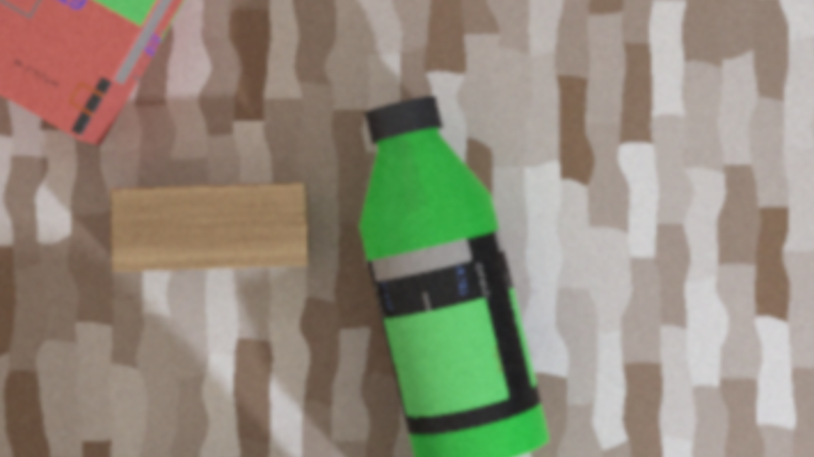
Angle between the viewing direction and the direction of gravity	1°
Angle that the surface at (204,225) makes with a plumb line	90°
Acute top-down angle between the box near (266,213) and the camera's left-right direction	2°
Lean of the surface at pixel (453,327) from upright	89°
